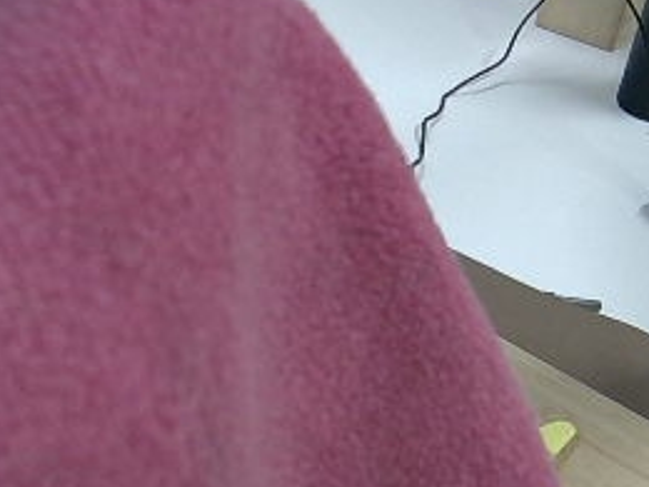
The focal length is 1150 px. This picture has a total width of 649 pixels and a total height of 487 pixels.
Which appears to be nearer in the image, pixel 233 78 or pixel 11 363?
pixel 11 363

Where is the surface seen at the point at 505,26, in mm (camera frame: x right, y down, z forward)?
(193, -234, 1304)

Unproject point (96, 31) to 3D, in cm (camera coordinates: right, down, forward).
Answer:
(-2.1, -2.0, 10.6)

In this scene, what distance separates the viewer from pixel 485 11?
4.374ft

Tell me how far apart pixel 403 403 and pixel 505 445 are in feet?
0.054

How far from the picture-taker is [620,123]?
1127 millimetres

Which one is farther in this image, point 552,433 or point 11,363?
point 552,433

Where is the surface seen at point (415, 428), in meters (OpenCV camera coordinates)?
(0.012, 0.024, 0.154)

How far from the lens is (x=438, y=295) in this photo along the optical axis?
15.3cm

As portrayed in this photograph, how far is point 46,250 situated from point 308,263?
0.168ft

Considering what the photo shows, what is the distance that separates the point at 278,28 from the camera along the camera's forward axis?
135mm

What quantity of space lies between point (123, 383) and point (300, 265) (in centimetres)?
4.7

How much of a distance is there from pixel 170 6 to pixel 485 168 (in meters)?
0.923

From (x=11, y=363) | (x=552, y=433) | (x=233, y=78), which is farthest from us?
(x=552, y=433)

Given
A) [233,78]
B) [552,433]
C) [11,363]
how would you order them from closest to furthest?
[11,363] → [233,78] → [552,433]

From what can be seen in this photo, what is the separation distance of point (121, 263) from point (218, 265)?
0.013 metres

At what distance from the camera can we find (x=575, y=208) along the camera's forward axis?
3.230 feet

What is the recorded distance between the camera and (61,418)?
0.301 feet

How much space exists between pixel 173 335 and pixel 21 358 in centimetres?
1.7

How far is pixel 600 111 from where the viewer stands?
114.4 cm

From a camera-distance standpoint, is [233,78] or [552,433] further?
[552,433]

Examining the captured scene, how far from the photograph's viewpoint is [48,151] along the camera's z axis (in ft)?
0.326

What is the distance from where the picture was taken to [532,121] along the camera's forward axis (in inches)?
43.83
